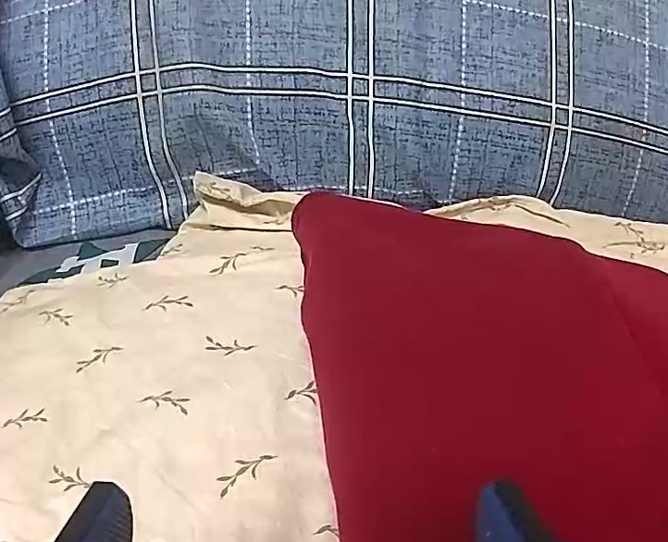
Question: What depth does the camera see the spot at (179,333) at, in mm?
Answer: Close to 277 millimeters.

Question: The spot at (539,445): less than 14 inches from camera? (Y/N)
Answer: Y

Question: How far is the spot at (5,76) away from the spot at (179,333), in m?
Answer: My estimate is 0.251 meters.

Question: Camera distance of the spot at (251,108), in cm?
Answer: Approximately 37.3 centimeters.

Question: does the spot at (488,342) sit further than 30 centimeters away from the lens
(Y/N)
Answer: N

